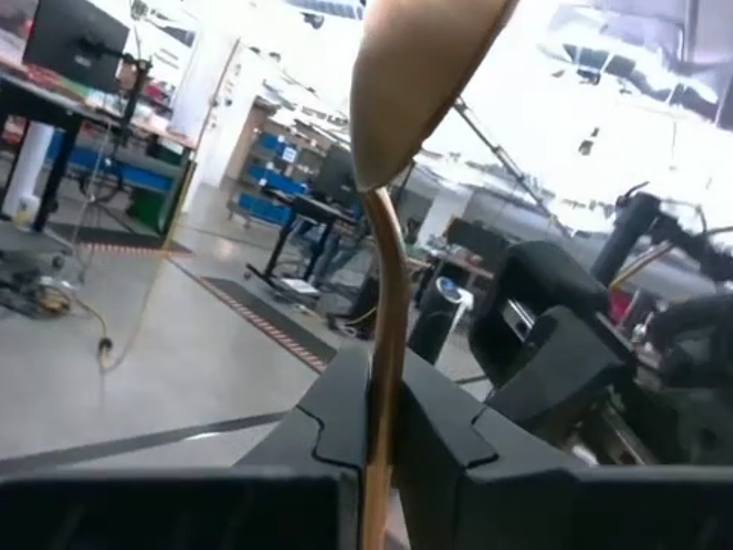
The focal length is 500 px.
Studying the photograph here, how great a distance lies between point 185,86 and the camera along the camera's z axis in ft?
15.82

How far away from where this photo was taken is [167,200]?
14.252 ft

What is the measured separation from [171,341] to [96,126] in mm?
1320

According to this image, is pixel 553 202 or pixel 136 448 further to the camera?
pixel 553 202

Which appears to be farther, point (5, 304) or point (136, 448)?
point (5, 304)

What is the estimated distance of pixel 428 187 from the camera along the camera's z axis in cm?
513.9

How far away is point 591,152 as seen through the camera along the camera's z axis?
4.66 m

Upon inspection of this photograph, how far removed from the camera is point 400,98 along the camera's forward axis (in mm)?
69

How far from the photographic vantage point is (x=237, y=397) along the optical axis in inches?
95.86

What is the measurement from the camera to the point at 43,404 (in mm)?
1717

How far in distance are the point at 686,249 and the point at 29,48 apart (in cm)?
275.2

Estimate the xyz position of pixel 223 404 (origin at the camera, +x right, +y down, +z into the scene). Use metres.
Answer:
(-0.684, 0.616, 2.310)

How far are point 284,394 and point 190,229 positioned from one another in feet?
9.83

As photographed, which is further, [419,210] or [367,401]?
[419,210]

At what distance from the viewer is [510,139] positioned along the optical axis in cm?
485.5

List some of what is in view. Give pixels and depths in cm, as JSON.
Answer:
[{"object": "gold spoon", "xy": [406, 138], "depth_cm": 7.0}]

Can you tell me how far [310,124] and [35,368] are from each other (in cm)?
417.3

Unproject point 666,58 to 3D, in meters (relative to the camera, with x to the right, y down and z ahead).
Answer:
(2.057, -1.487, 3.542)
